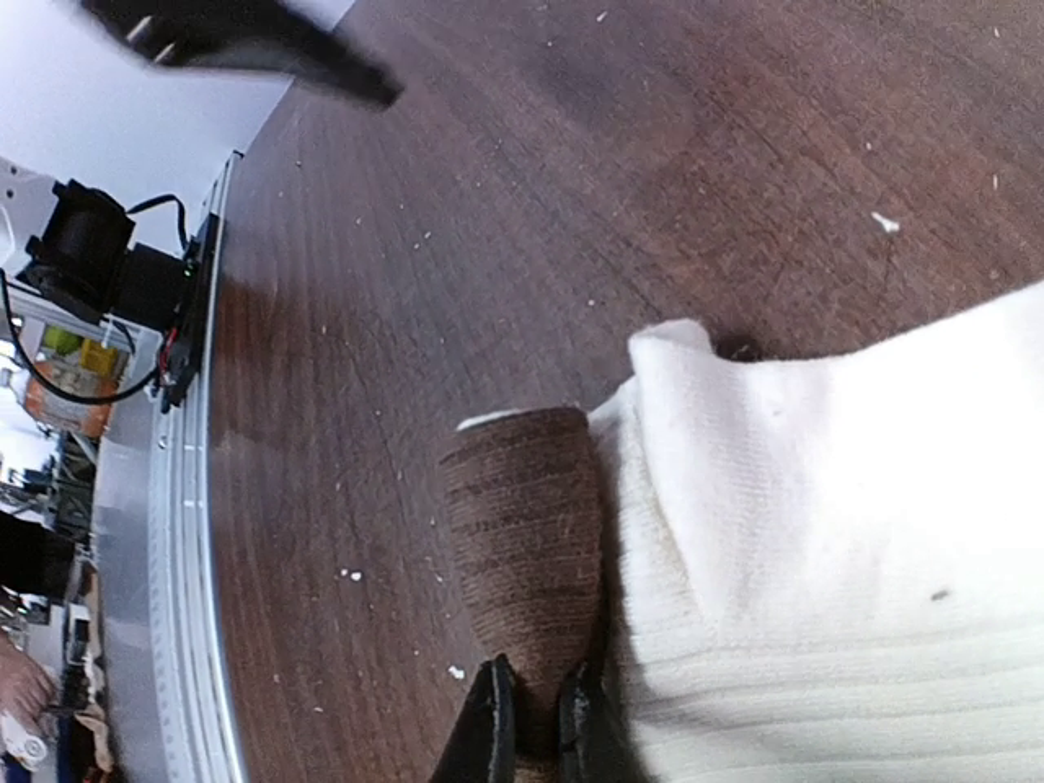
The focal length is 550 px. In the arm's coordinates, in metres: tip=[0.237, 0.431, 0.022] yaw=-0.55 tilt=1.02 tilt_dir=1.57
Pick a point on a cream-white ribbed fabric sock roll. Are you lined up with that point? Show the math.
Cream-white ribbed fabric sock roll: at (827, 522)
Where the gripper would land if it went straight down: (571, 678)
Error right in the image ≈ 0.054 m
Error up in the image ≈ 0.023 m
Image right, in the arm's axes = (cos(yaw), sin(yaw)) = (cos(-0.55), sin(-0.55)) = (0.853, -0.523)
Image up, in the arm's axes = (-sin(yaw), cos(yaw)) = (0.523, 0.853)
Move = error right × image right + error up × image up = 0.054 × (0.853, -0.523) + 0.023 × (0.523, 0.853) = (0.058, -0.009) m
Goal = tip + move = (0.237, 0.431) + (0.058, -0.009) = (0.295, 0.422) m
Distance to move = √(0.058² + (-0.009)²) = 0.059 m
Lined up (within 0.02 m)? 0.059 ≥ 0.02, so no
